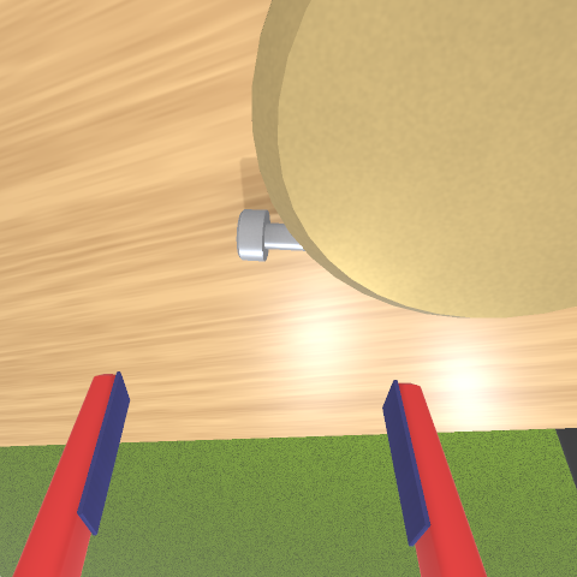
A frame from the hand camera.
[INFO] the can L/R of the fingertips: right
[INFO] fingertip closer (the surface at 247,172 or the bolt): the bolt
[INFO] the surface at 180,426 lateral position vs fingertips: left 2 inches
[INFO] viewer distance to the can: 2 inches
